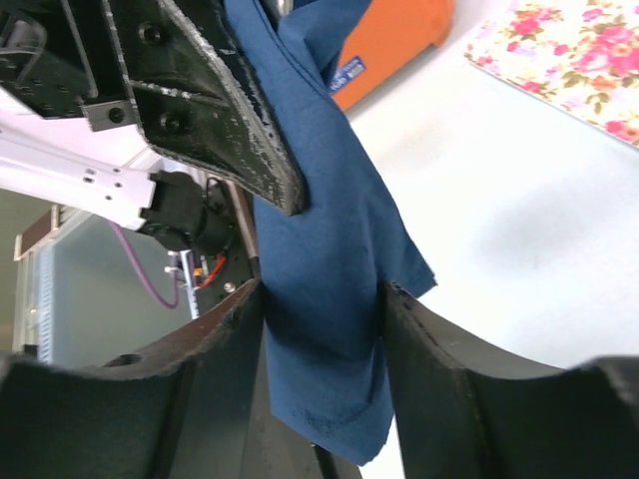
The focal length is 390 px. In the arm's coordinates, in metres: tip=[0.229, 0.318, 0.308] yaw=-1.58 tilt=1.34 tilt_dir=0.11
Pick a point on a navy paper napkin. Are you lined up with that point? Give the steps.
Navy paper napkin: at (329, 230)
Going straight down, the gripper lands at: (320, 285)
Gap right in the image ≈ 0.022 m
Gap up in the image ≈ 0.003 m
Image right, in the arm's axes = (cos(yaw), sin(yaw)) = (cos(-1.58), sin(-1.58)) = (-0.009, -1.000)
Image up, in the arm's axes = (-sin(yaw), cos(yaw)) = (1.000, -0.009)
Move = gap right × image right + gap up × image up = 0.022 × (-0.009, -1.000) + 0.003 × (1.000, -0.009) = (0.003, -0.022) m
Target = tip + move = (0.229, 0.318) + (0.003, -0.022) = (0.232, 0.296) m
Length of the move = √(0.003² + (-0.022)²) = 0.022 m
Lined up (within 0.02 m)? 0.022 ≥ 0.02, so no
